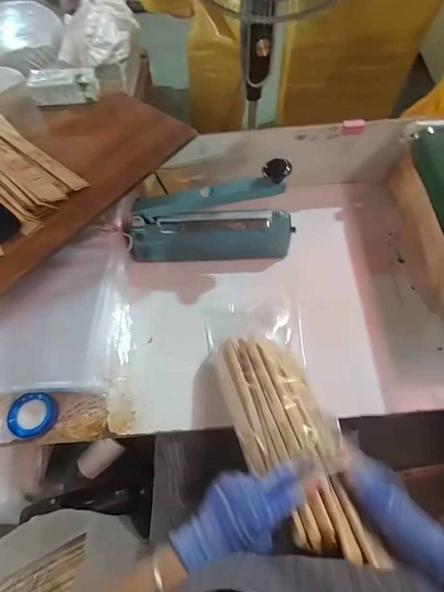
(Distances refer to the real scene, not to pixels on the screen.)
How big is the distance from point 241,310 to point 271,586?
1.349 ft

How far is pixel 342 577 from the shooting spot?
0.706 feet

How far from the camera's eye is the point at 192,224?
1.956ft

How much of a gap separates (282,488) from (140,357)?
32.5 cm

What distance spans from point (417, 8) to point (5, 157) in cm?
133.6

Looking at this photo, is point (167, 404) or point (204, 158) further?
point (204, 158)

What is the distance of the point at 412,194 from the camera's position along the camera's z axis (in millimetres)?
651

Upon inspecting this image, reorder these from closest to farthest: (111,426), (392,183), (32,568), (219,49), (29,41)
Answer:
(111,426) → (32,568) → (392,183) → (219,49) → (29,41)

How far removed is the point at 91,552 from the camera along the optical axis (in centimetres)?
41.4

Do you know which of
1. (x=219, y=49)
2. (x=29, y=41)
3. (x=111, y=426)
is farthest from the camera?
(x=29, y=41)

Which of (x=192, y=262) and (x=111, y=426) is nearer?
(x=111, y=426)

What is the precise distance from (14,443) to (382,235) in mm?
786

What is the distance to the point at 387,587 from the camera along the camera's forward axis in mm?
208

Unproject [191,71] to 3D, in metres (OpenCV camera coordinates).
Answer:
(-0.139, -1.007, 1.389)

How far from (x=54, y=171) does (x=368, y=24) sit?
124.1cm

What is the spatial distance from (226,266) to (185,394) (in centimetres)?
26.2

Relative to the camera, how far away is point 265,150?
624 mm

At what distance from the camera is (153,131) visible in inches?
23.23

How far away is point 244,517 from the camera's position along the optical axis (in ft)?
0.981

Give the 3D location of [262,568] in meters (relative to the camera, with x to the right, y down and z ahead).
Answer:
(0.029, 0.195, 0.222)

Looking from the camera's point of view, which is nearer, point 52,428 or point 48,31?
point 52,428

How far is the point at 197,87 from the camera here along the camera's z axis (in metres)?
1.423

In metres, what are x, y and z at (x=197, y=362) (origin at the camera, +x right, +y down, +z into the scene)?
(-0.042, 0.117, 0.544)
